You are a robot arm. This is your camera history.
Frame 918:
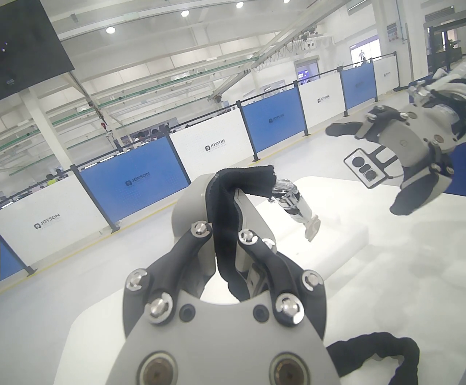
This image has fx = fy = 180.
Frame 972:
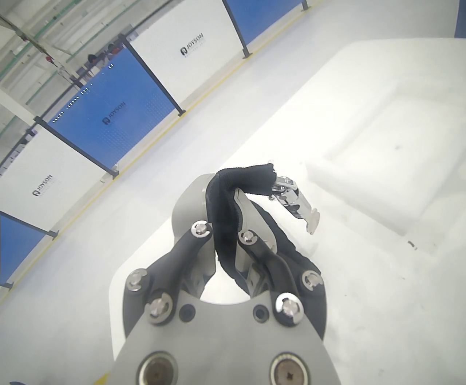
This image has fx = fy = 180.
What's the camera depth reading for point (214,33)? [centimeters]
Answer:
246 cm
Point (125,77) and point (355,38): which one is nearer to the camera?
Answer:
Point (355,38)
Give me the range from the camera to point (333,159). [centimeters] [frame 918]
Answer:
241 cm
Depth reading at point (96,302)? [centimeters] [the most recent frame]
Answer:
136 cm
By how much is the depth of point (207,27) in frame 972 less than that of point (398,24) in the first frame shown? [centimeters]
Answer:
120 cm
